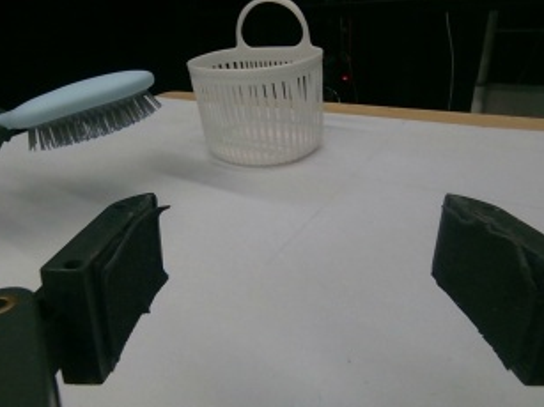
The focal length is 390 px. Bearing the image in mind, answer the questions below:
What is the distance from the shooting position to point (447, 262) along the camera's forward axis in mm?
96

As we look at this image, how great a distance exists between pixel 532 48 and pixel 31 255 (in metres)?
1.604

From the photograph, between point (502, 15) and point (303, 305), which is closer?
point (303, 305)

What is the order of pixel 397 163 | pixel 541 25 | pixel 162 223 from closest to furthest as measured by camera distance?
1. pixel 162 223
2. pixel 397 163
3. pixel 541 25

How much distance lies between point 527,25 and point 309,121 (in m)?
1.363

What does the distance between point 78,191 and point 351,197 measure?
0.258 m

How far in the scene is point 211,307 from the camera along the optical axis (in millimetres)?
220

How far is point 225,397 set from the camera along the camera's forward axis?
171 mm

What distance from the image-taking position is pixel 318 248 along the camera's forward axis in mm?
256

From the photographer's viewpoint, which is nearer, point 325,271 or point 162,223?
point 325,271

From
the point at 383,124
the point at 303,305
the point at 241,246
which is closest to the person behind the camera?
the point at 303,305

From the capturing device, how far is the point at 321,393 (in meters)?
0.168

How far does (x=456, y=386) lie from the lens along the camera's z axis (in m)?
0.165

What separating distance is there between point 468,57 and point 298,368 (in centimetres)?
154.3

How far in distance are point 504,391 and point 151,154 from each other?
386mm

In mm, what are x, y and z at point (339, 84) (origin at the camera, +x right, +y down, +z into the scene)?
(311, -552, 1786)

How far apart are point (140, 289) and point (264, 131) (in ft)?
0.916

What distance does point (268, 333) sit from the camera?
199 millimetres

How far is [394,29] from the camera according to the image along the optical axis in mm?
1519

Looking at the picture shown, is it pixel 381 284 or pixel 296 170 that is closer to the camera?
pixel 381 284

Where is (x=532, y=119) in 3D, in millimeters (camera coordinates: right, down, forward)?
(308, -99, 457)

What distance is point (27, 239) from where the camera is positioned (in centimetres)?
30.6

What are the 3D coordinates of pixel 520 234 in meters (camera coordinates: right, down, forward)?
(0.050, 0.006, 0.078)
